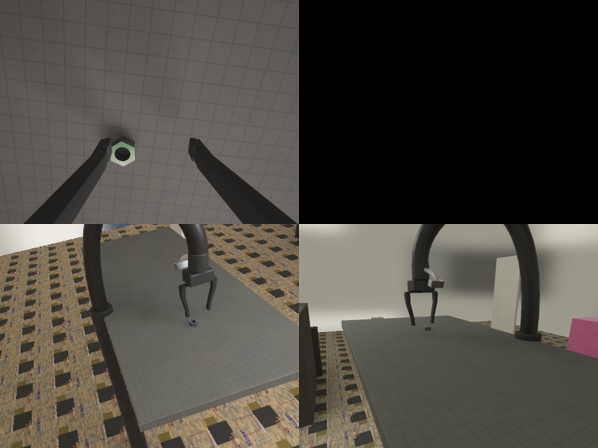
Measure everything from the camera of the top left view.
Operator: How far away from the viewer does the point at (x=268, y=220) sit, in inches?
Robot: 3.0 in
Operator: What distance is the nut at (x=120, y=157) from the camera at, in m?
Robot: 0.178 m
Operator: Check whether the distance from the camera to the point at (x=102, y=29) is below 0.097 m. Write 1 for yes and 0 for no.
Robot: 0
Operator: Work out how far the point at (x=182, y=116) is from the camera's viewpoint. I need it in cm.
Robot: 17.3 cm
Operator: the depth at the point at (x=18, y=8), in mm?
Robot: 141 mm
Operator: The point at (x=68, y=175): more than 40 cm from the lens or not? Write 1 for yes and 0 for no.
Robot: 0
